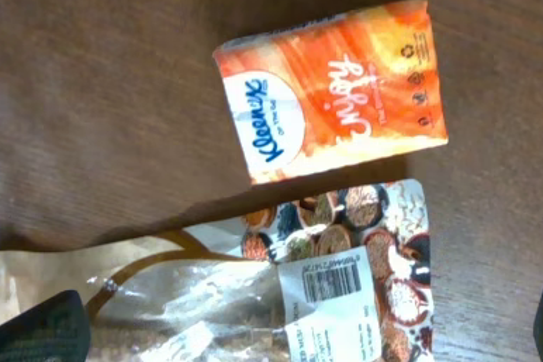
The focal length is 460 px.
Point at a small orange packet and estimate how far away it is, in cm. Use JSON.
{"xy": [331, 80], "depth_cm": 15.8}
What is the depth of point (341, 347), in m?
0.186
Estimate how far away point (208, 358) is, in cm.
19.6
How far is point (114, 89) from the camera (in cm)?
18.9
